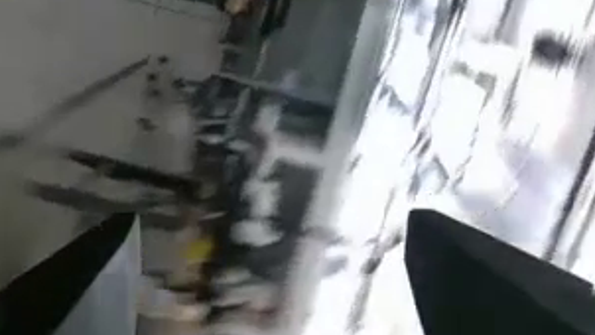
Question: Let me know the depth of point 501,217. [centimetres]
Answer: 356.2

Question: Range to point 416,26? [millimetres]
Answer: 3219

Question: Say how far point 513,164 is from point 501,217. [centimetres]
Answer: 30.2

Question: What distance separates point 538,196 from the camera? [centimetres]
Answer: 348.8

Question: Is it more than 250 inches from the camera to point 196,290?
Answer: Nope.

